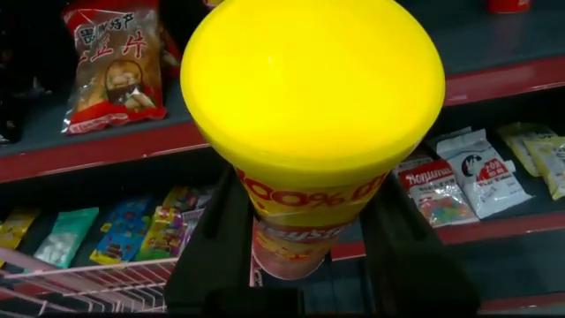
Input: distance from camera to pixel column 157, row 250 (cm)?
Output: 77.3 cm.
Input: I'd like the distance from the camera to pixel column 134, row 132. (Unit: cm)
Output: 44.0 cm.
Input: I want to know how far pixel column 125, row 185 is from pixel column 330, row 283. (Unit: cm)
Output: 79.9 cm.
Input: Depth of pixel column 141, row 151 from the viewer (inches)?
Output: 17.7 in.
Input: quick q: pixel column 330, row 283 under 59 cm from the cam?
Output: Nope.
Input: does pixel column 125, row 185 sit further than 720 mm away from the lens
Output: Yep.
